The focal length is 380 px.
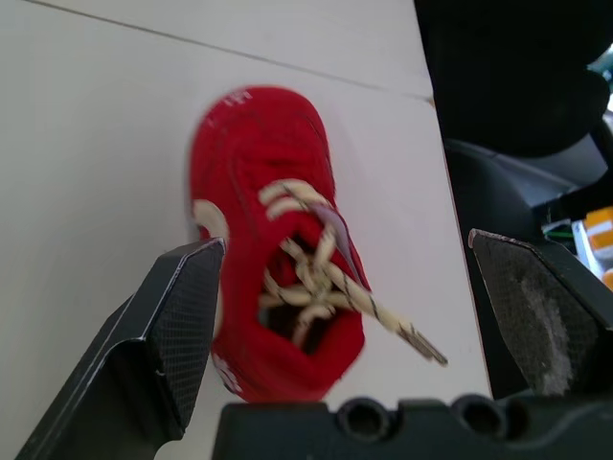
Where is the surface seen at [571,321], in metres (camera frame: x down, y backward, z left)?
(0.016, -0.065, -0.047)

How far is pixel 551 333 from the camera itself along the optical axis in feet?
0.231

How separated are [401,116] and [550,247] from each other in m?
0.222

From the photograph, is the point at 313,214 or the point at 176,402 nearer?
the point at 176,402

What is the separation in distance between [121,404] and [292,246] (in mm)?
94

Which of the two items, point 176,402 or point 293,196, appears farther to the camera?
point 293,196

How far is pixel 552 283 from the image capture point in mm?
70

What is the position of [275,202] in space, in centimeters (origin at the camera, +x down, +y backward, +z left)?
(-1.1, -15.3, 1.3)

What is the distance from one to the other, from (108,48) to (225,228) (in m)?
0.134

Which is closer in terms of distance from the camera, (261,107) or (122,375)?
(122,375)

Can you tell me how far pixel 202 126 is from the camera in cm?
18.8

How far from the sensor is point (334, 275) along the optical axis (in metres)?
0.146

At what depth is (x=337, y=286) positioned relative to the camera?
0.147 meters

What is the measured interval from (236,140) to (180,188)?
39 millimetres

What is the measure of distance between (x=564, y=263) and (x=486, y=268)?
0.024 meters

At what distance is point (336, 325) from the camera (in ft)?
0.473

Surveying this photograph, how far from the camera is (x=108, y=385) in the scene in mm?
58

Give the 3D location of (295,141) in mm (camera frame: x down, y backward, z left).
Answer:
(-44, -185, 6)

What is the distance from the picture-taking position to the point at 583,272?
0.070 m

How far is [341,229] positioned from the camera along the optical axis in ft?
0.508

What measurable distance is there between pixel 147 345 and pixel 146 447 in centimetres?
2.0
